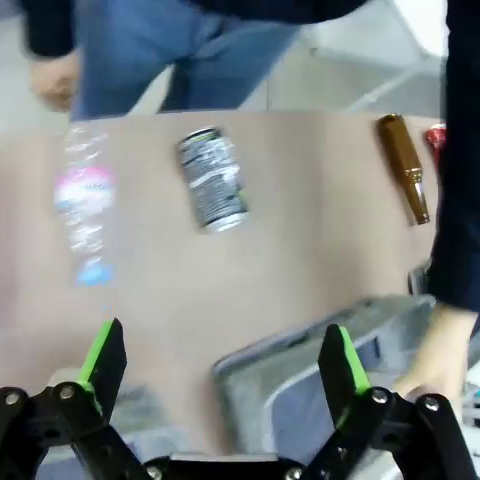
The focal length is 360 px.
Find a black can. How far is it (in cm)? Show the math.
Position in the image: (213, 179)
Edge pixels: (187, 187), (239, 171)
Apparent span = sqrt((239 - 187)^2 + (187 - 171)^2) = 54 px
Real span: about 6.4 cm
Depth = focal length * real span / apparent span = 360 * 6.4 / 54 = 42.7 cm
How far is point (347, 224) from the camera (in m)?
0.500
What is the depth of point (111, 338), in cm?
12.6
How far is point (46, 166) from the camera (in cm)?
38.1
